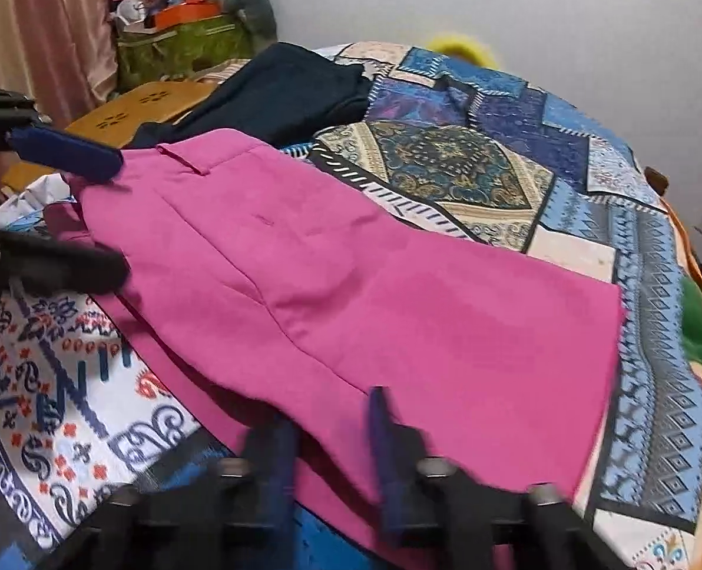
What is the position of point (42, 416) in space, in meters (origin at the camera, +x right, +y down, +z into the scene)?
(-0.102, 0.042, 0.082)

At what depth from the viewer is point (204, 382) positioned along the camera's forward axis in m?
0.12

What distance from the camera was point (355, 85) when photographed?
18.32 inches

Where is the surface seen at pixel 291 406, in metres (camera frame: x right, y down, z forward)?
(-0.018, 0.038, 0.108)

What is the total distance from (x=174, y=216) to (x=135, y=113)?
0.74 meters

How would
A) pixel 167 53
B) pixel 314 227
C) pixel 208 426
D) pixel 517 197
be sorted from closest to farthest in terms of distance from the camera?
1. pixel 208 426
2. pixel 314 227
3. pixel 517 197
4. pixel 167 53

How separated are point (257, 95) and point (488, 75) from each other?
0.50 m

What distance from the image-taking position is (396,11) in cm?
117.6

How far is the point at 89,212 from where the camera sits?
0.431ft

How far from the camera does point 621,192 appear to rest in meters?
0.38

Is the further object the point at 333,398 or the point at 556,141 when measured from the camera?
the point at 556,141

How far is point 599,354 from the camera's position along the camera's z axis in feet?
0.62

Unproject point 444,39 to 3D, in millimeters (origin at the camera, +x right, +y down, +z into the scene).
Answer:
(387, -990, 1187)

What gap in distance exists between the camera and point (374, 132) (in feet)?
1.26

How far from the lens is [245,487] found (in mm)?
70

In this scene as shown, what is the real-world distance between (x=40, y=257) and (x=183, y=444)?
0.242 feet

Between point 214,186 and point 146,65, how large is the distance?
170.6 cm

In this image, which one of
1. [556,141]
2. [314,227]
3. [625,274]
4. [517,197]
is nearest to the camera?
[314,227]

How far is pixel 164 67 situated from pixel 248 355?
1728 millimetres

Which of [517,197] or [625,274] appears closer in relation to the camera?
[625,274]

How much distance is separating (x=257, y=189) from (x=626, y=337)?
0.29 meters

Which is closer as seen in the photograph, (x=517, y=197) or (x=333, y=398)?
(x=333, y=398)

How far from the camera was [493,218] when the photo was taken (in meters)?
0.34
